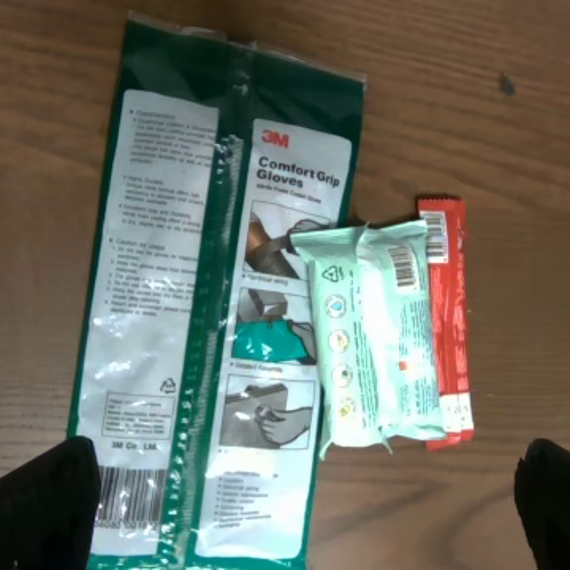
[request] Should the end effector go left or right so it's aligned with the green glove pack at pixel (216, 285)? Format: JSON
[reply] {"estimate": "left"}
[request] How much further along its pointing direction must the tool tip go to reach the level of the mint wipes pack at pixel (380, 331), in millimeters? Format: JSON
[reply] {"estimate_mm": 178}
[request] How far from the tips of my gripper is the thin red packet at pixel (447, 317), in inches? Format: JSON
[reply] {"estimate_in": 9.4}
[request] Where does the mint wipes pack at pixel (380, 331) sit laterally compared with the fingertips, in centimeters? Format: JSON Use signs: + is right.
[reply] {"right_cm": 4.3}
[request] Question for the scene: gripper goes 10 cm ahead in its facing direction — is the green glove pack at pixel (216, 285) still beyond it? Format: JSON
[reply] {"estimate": true}
